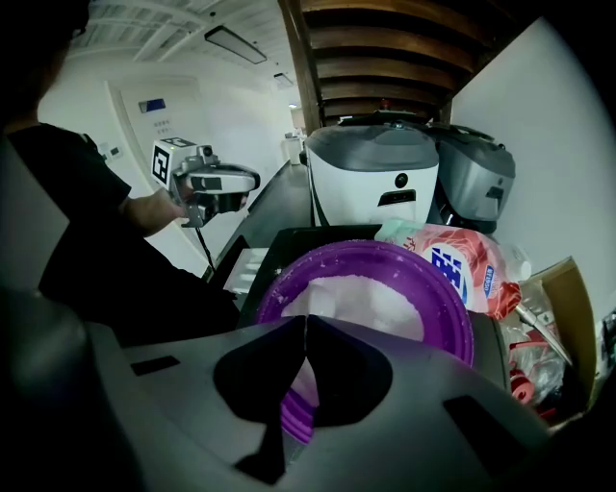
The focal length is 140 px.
How far back from the lens is the point at column 218, row 238?
Answer: 5.8 ft
How much farther away does the point at column 297, row 223 sit than the point at column 346, row 246?
Answer: 6.0 ft
Say the depth of the point at column 391, row 294.
Answer: 0.5 ft
Could you check if the point at column 294, row 150 is closer to the camera than 8 ft? (Y/N)
Answer: N
